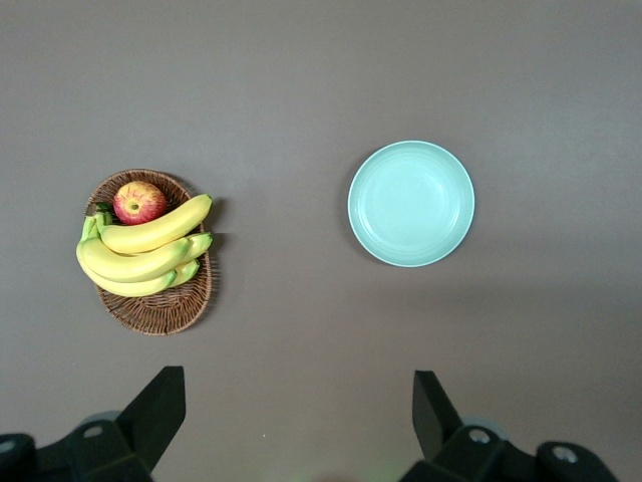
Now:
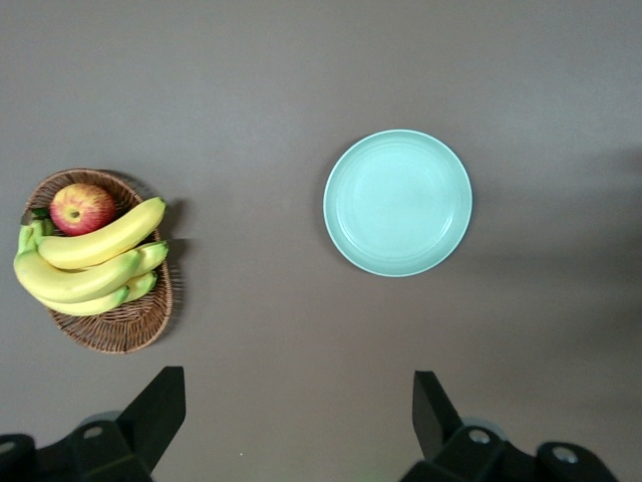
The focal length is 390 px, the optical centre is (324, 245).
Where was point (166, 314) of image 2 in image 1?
[204, 299]
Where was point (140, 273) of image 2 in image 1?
[187, 260]
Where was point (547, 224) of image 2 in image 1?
[538, 223]
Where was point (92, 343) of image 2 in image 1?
[136, 326]
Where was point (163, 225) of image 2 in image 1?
[207, 219]
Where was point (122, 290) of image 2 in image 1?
[171, 274]
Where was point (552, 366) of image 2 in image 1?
[546, 351]
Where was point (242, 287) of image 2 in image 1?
[272, 277]
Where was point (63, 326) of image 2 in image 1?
[111, 310]
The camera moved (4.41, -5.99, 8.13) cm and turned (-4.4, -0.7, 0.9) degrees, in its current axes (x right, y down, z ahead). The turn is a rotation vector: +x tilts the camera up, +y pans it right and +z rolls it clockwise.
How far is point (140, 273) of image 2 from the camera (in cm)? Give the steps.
Match in image 1: (187, 260)
Lens distortion: small
With the camera's turn undone = (187, 260) rotated by (4.4, 0.7, -0.9) degrees = (192, 232)
Disparity in x = 192 − 140 = 52 px
Pixels from centre = 192 − 324 = -132 px
Depth = (focal length × move right − pixels from centre × move ahead) ÷ disparity = (390 × 4.41 − (-132) × 8.13) ÷ 52 = (1719.9 − (-1073.16)) ÷ 52 = 2793.06 ÷ 52 = 53.7 cm
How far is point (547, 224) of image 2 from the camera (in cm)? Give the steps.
Match in image 1: (538, 223)
Lens distortion: small
With the camera's turn undone = (538, 223) rotated by (4.4, 0.7, -0.9) degrees = (545, 189)
Disparity in y = 189 − 224 = -35 px
Pixels from centre = 189 − 245 = -56 px
Depth = (focal length × move down − pixels from centre × move ahead) ÷ disparity = (390 × (-5.99) − (-56) × 8.13) ÷ (-35) = (-2336.1 − (-455.28)) ÷ (-35) = -1880.82 ÷ (-35) = 53.7 cm
